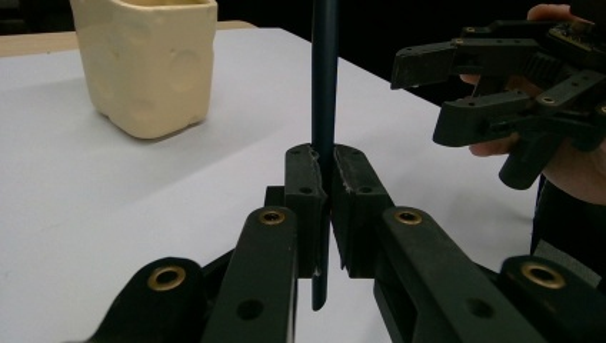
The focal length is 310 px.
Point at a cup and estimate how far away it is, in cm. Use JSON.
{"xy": [146, 39], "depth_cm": 20.5}
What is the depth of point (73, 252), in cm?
17.9
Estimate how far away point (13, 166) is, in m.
0.212
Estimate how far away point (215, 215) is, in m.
0.225
